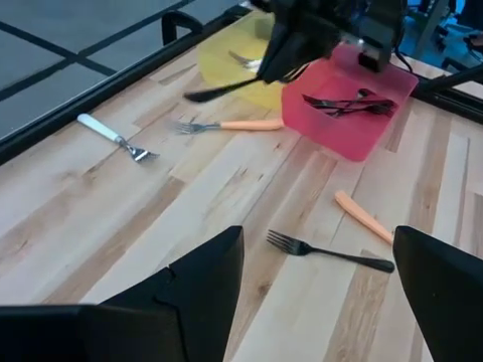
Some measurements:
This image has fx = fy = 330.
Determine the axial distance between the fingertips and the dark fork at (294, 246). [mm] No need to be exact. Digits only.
285
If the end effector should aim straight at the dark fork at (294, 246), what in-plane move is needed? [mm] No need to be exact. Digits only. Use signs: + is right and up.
[-6, -172]
